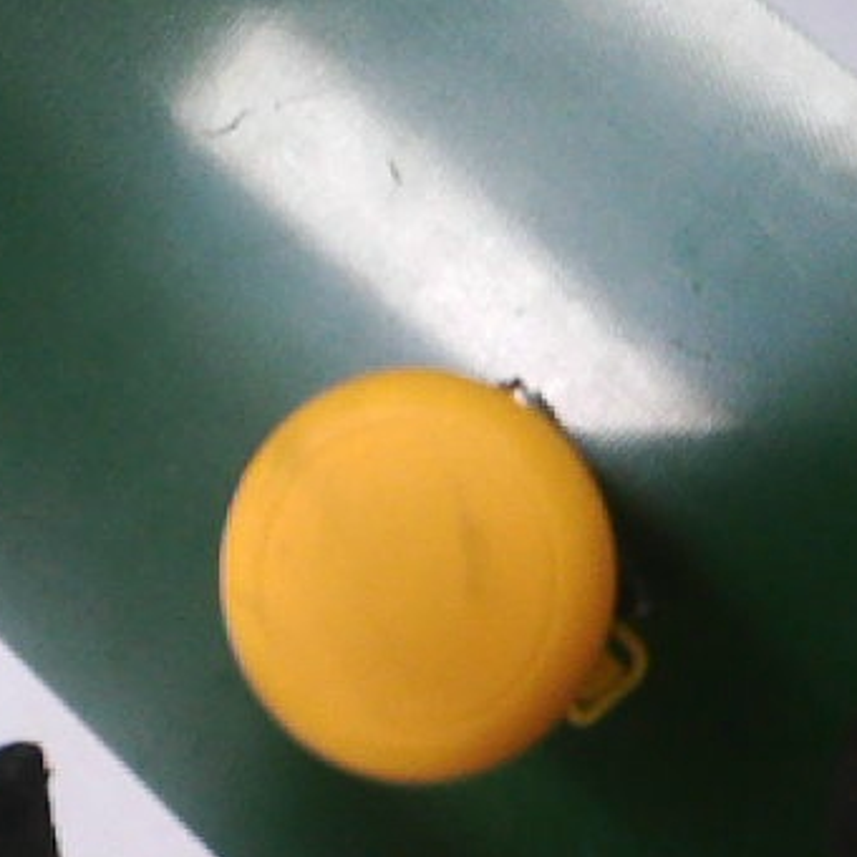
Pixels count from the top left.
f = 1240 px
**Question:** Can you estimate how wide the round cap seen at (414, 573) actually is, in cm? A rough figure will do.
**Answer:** I'd put it at 4 cm.

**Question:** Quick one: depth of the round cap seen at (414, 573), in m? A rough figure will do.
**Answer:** Estimated at 0.13 m.

